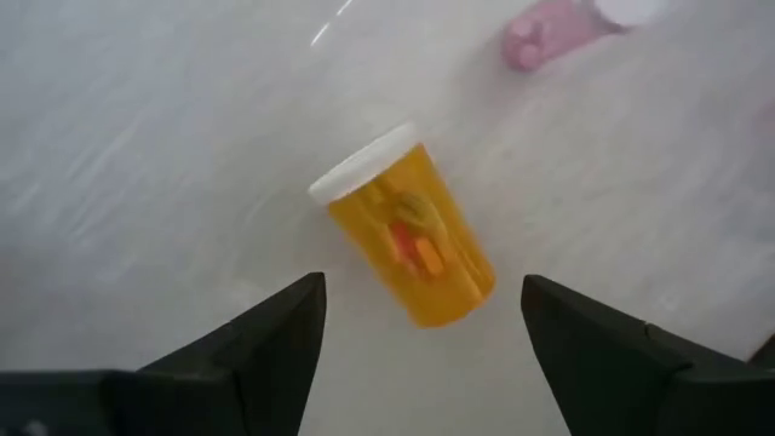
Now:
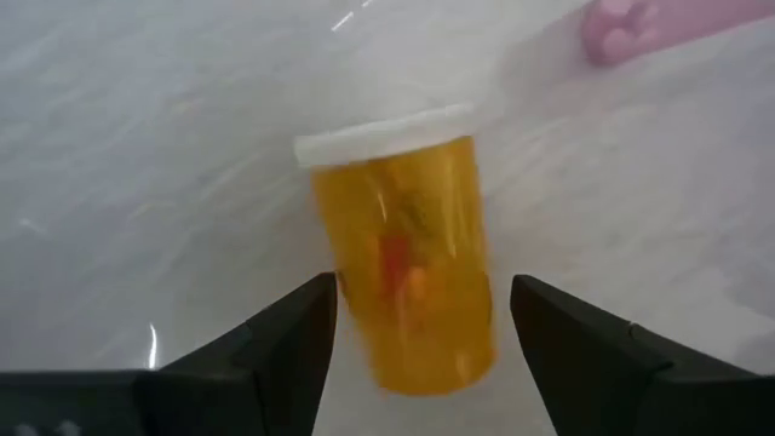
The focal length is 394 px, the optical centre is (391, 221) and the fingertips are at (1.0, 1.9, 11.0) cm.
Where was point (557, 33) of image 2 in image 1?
[492, 46]
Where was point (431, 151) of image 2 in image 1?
[396, 167]
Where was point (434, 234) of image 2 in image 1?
[424, 216]
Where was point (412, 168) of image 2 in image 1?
[390, 182]
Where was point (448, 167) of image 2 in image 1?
[414, 174]
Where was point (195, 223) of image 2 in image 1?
[245, 239]
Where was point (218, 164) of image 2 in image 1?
[253, 195]
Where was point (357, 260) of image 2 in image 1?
[376, 245]
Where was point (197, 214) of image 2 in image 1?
[245, 233]
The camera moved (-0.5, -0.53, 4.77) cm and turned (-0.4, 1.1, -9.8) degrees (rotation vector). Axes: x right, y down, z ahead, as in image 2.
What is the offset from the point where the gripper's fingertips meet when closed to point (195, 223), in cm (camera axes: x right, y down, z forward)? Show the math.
In image 1: (245, 239)
Lens distortion: small
Without the rotation = (245, 239) rotated by (0.4, -1.1, 9.8) degrees = (236, 210)
Shift in x = 236 − 195 = 41 px
Pixels from centre = 236 − 391 = -155 px
Depth = (focal length × move right − pixels from centre × move ahead) / shift = (394 × (-0.5) − (-155) × 4.77) / 41 = (-197 − (-739.35)) / 41 = 542.35 / 41 = 13.2 cm
Right of the camera = (x − centre x) × depth / focal length = (195 − 391) × 13.2 / 394 = -6.6 cm
Down from the camera = (y − centre y) × depth / focal length = (223 − 221) × 13.2 / 394 = 0.1 cm
From the fingertips = (right, down, depth) − fingertips = (-6.6, 0.1, 13.2) − (1.0, 1.9, 11.0) = (-7.6, -1.8, 2.2) cm
Between the fingers? no
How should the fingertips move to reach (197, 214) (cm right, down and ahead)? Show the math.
In image 1: (245, 233)
Lens distortion: small
Without the rotation = (245, 233) rotated by (0.4, -1.1, 9.8) degrees = (237, 204)
Shift in x = 237 − 197 = 40 px
Pixels from centre = 237 − 391 = -154 px
Depth = (focal length × move right − pixels from centre × move ahead) / shift = (394 × (-0.5) − (-154) × 4.77) / 40 = (-197 − (-734.58)) / 40 = 537.58 / 40 = 13.4 cm
Right of the camera = (x − centre x) × depth / focal length = (197 − 391) × 13.4 / 394 = -6.6 cm
Down from the camera = (y − centre y) × depth / focal length = (214 − 221) × 13.4 / 394 = -0.2 cm
From the fingertips = (right, down, depth) − fingertips = (-6.6, -0.2, 13.4) − (1.0, 1.9, 11.0) = (-7.6, -2.1, 2.4) cm
Between the fingers? no
